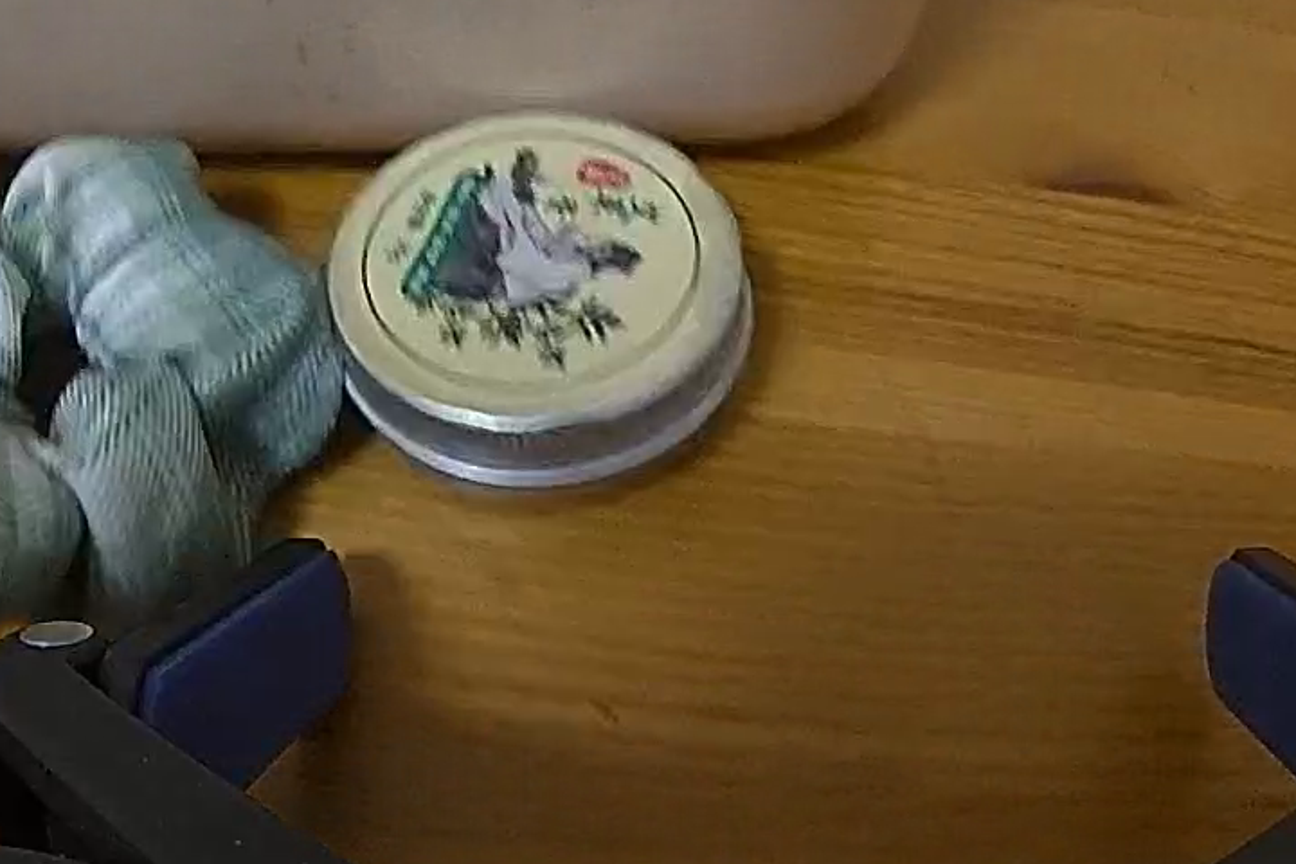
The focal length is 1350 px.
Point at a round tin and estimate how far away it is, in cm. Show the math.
Position in the image: (540, 299)
Edge pixels: (335, 332), (746, 266)
Apparent size = √((746 − 335)² + (332 − 266)²) = 416 px
Real size ≈ 5.1 cm
Distance = focal length × real size / apparent size = 1350 × 5.1 / 416 = 16.6 cm
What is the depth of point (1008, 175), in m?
0.213
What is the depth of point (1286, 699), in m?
0.114
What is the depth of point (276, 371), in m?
0.153
